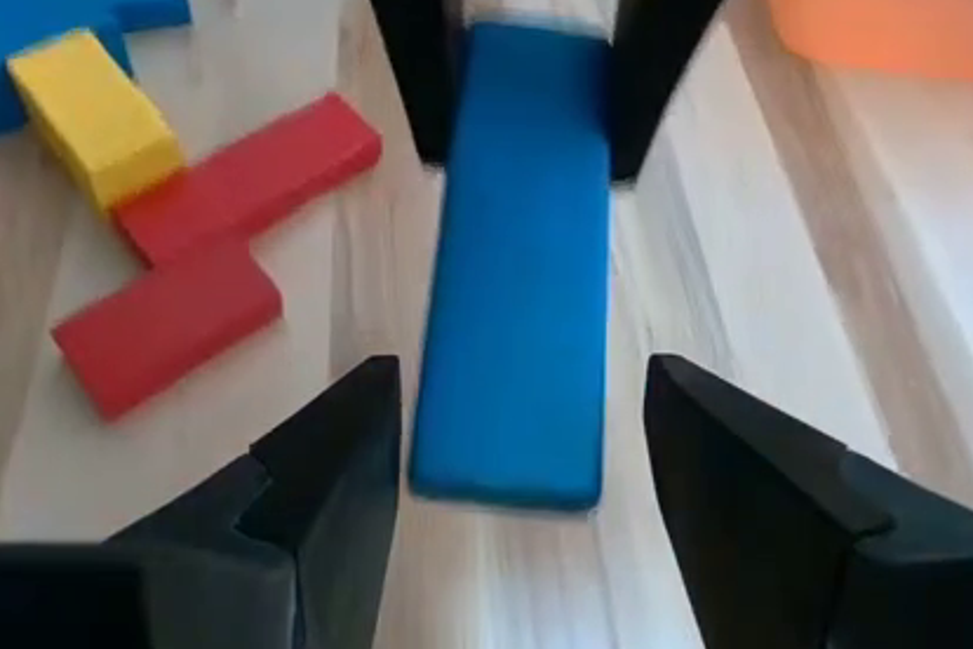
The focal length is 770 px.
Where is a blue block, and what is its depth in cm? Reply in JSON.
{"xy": [508, 445], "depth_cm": 9.5}
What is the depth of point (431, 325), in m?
0.10
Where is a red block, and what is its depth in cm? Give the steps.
Pixel: (299, 158)
Endpoints: (135, 248), (365, 124)
Size in pixels = √((365 − 135)² + (248 − 124)²) = 261 px
Real size ≈ 8.8 cm
Distance from the camera = focal length × real size / size in pixels = 770 × 8.8 / 261 = 26.0 cm
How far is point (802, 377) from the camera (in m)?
0.25
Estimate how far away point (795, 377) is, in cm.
24.9
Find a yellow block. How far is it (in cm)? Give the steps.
Pixel: (99, 123)
Endpoints: (50, 142), (134, 86)
Size in pixels = √((134 − 50)² + (142 − 86)²) = 101 px
Real size ≈ 3.2 cm
Distance from the camera = focal length × real size / size in pixels = 770 × 3.2 / 101 = 24.4 cm
